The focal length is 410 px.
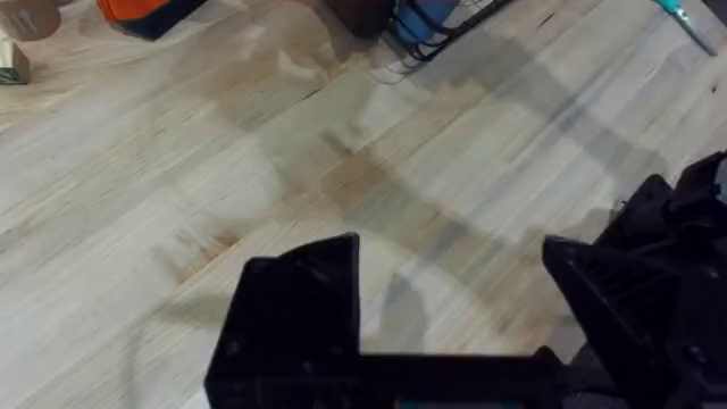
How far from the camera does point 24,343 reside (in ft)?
1.204

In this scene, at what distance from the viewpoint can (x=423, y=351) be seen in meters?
0.456

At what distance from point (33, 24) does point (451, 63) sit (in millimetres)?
486

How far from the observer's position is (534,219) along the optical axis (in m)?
0.541

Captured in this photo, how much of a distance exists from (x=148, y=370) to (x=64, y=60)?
1.106ft

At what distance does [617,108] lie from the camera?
0.635 m

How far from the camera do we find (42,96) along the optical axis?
0.428 meters

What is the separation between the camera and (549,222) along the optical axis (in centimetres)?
54.6

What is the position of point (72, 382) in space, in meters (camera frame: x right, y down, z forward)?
(-0.256, 0.155, 0.368)

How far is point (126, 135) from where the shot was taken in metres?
0.438

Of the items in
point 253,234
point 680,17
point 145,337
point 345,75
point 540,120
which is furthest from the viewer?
point 680,17

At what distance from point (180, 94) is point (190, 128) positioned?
1.69 inches

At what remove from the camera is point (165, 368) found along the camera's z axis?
0.388m

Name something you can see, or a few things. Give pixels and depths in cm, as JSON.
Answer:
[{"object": "blue cup", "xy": [426, 22], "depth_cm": 48.0}]

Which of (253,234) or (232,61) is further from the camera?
(232,61)

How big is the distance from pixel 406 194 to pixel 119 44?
0.368 metres

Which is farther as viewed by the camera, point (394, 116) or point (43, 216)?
point (394, 116)

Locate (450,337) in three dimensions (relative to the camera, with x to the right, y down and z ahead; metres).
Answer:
(0.102, 0.146, 0.468)
